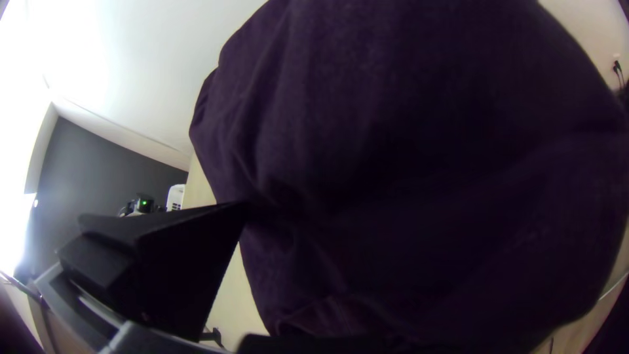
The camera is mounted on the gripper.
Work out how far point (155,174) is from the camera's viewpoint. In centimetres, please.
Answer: 163.0 cm
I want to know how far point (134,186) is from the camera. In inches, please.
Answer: 57.1 in
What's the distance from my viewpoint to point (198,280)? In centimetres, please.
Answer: 4.8 cm
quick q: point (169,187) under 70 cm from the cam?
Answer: no
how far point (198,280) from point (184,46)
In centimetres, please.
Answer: 68.4 cm
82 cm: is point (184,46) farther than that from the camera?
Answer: no
